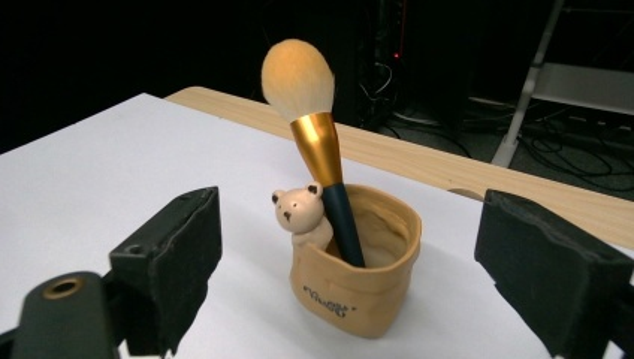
what depth is the makeup brush near (317, 141) at
A rough figure will do. Use a full sentence. -> From the lens, the makeup brush near (317, 141) is about 20 centimetres away.
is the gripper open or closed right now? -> open, jaws apart
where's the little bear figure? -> it's on the rim of the tan pot, next to the brush handle.
How far into the scene is the holder near (359, 287), counting from the camera? A rough figure will do. Use a full sentence. -> The distance between the lens and the holder near (359, 287) is 18 centimetres.
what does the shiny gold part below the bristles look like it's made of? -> it looks like it's made of metal.
Where along the depth axis is pixel (133, 210), counting from the camera? A rough figure will do. Tell me briefly. -> From the lens, pixel (133, 210) is about 34 centimetres away.
